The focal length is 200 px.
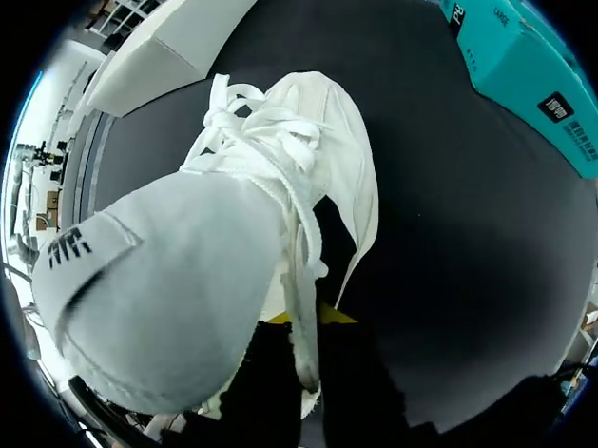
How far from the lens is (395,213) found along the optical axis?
6.91 inches

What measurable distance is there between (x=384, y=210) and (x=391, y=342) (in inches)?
5.76

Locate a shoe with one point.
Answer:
(307,156)

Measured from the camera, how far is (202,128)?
236 mm

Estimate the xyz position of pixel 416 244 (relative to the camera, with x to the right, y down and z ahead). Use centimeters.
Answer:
(11.5, 2.0, 17.0)

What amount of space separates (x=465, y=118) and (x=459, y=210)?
11.6cm

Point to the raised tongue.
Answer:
[155, 290]

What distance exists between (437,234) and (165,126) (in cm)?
42.5

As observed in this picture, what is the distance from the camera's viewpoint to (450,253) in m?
0.160

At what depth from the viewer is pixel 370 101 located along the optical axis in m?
0.179

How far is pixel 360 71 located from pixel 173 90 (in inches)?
13.17

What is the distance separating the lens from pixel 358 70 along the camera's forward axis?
18.0 cm

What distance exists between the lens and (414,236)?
0.171 m

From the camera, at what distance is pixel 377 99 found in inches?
6.95

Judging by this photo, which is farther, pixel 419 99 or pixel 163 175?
pixel 163 175

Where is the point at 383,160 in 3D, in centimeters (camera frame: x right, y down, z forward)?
(8.3, -6.4, 17.8)

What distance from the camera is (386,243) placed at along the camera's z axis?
0.178 metres
